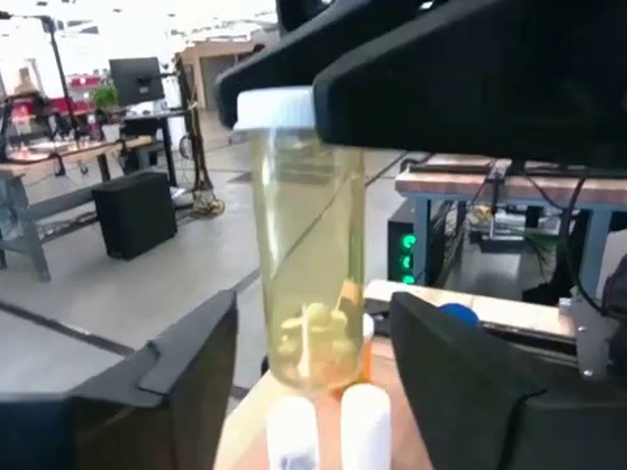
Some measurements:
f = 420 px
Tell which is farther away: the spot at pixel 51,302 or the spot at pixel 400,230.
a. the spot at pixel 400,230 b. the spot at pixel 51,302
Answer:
b. the spot at pixel 51,302
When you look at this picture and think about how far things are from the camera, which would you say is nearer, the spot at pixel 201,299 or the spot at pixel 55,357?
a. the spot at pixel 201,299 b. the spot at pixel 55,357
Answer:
b. the spot at pixel 55,357
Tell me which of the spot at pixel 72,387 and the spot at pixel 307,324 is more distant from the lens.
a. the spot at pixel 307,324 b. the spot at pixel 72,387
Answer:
b. the spot at pixel 72,387
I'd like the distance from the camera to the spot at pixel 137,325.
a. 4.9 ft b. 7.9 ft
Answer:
b. 7.9 ft
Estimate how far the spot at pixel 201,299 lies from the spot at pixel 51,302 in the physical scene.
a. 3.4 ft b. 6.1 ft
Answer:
a. 3.4 ft
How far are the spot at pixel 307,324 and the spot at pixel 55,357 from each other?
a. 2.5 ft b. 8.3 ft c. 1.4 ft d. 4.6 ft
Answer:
b. 8.3 ft
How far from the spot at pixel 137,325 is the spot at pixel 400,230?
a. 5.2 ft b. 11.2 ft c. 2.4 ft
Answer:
a. 5.2 ft
